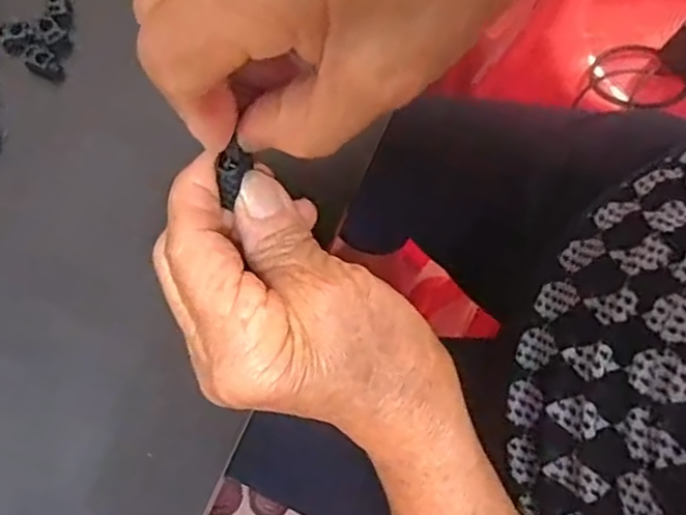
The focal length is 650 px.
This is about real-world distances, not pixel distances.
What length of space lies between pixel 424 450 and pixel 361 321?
0.171 ft

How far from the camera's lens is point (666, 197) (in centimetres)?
33.8

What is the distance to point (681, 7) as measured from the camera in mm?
679

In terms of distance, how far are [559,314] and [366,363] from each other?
179mm

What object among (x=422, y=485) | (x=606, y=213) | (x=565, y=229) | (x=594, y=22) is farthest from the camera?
(x=594, y=22)

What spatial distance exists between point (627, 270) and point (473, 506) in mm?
151

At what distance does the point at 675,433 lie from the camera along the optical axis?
10.47 inches

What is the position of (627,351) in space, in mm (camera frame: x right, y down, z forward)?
(126, 42, 298)

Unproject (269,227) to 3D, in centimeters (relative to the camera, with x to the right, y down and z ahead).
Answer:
(-2.5, -1.0, 21.8)

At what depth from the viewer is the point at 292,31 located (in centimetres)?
15.4

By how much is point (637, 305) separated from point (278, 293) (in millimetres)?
183

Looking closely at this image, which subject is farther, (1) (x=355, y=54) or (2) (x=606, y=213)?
(2) (x=606, y=213)

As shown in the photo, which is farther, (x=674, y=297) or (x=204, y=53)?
(x=674, y=297)

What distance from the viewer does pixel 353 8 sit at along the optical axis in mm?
156

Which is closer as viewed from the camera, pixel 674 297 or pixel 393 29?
pixel 393 29

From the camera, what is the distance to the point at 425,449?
21.5 centimetres

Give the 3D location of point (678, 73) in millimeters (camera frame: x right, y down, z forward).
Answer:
(303, -167, 623)

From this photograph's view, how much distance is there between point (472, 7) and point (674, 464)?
19.6 cm

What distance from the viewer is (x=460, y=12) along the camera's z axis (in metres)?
0.169

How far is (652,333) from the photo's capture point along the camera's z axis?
0.959ft

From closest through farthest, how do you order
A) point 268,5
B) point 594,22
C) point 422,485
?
point 268,5
point 422,485
point 594,22

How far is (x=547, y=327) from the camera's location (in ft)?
1.139
